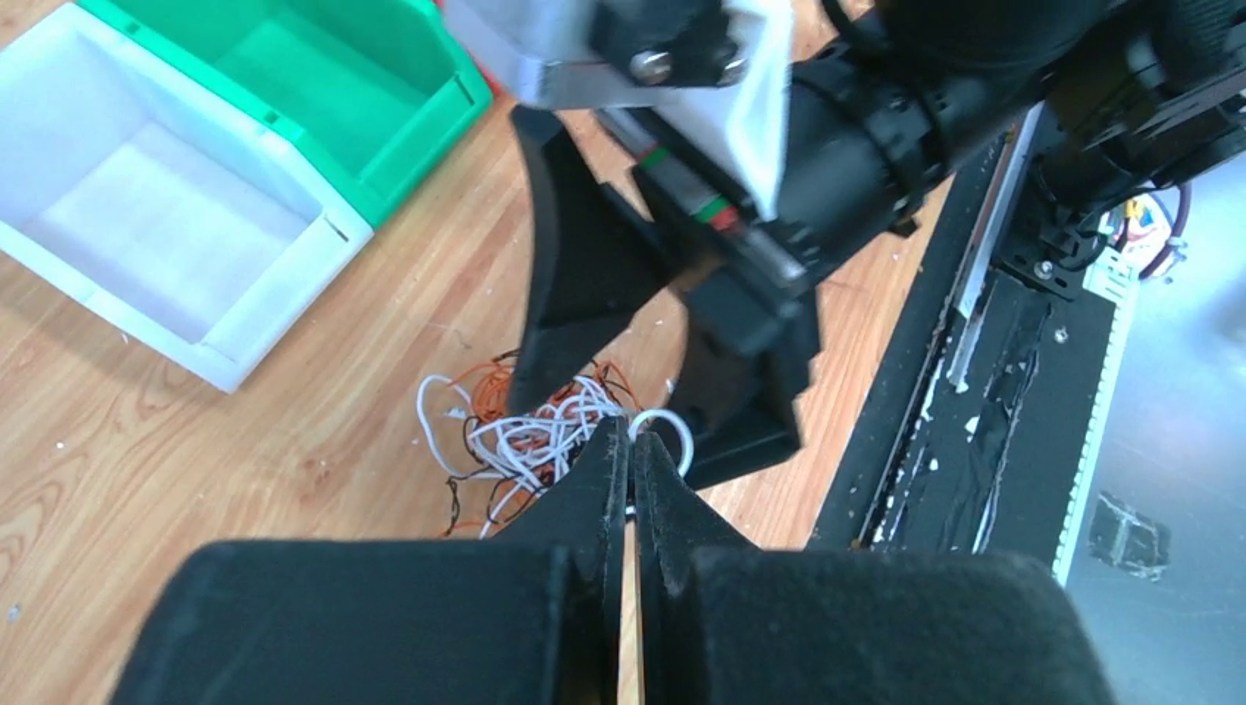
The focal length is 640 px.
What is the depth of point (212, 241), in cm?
38.2
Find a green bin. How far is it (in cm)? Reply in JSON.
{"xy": [348, 72], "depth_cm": 43.1}
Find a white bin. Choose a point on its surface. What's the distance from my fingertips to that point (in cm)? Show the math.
Where the fingertips would meet: at (631, 438), depth ≈ 14.9 cm
White bin: at (175, 216), depth ≈ 38.2 cm
Ahead = object depth - fingertip depth = 38.2 - 14.9 = 23.3 cm
Right of the fingertips ≈ -27.9 cm
Down from the fingertips ≈ -10.5 cm
Distance = √(ahead² + right² + down²) = √(23.3² + (-27.9)² + (-10.5)²) = 37.8 cm
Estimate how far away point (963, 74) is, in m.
0.161
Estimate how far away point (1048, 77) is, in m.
0.186
